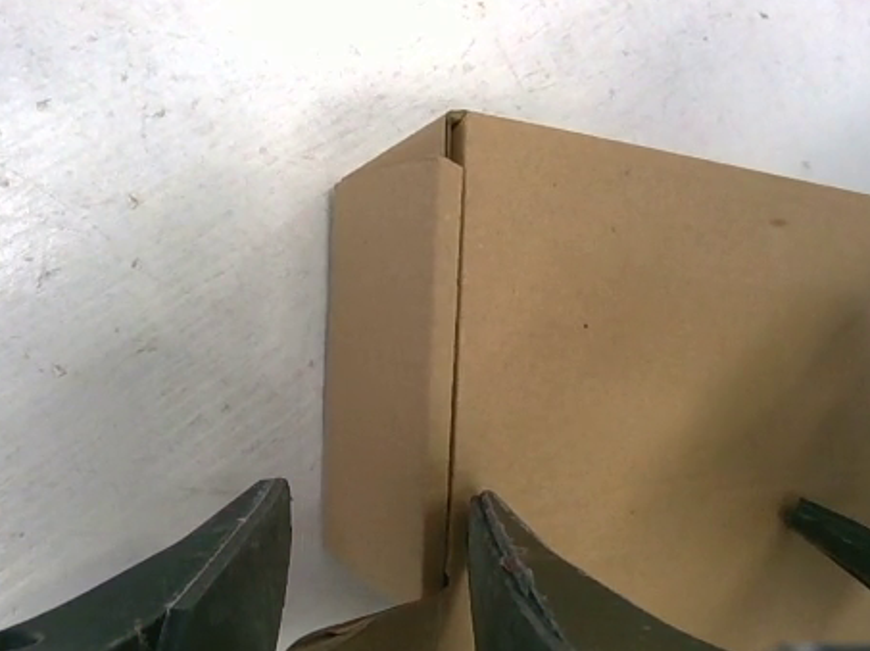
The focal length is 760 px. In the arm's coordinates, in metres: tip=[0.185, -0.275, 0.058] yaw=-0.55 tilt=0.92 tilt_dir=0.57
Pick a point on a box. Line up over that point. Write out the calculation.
Box: at (655, 346)
Going straight down, the gripper lands at: (293, 472)
Error right in the picture: about 0.065 m
Error up in the picture: about 0.033 m
Picture right, in the arm's axes = (cos(yaw), sin(yaw)) = (cos(-0.55), sin(-0.55)) = (0.853, -0.523)
Picture up, in the arm's axes = (-sin(yaw), cos(yaw)) = (0.523, 0.853)
Move = error right * picture right + error up * picture up = 0.065 * (0.853, -0.523) + 0.033 * (0.523, 0.853) = (0.073, -0.006) m
New position = tip + move = (0.185, -0.275) + (0.073, -0.006) = (0.258, -0.281) m
Length of the move = sqrt(0.073^2 + (-0.006)^2) = 0.073 m
Lined up before moving (within 0.02 m)? 0.073 >= 0.02, so no
